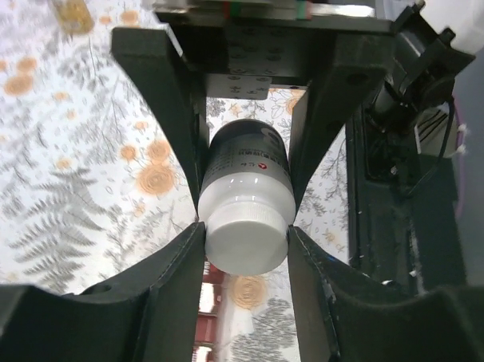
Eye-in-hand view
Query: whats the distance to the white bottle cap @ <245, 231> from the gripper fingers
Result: 0.5 inches
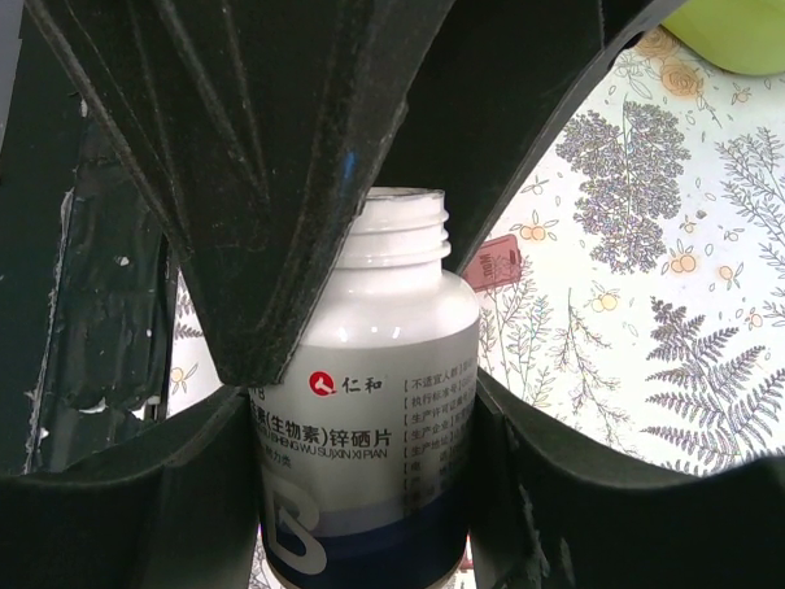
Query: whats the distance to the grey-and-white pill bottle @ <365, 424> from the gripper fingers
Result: 2.3 inches
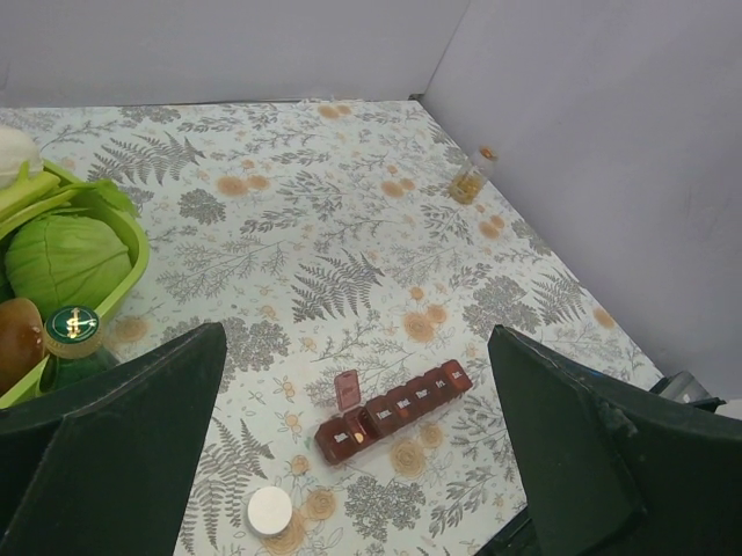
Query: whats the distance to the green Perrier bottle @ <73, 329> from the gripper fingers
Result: 7.1 inches
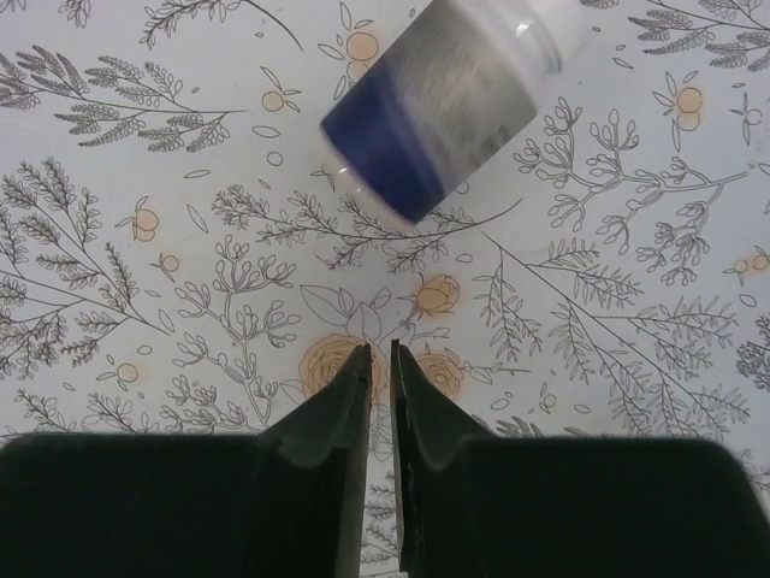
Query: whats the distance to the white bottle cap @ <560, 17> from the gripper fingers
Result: 6.1 inches
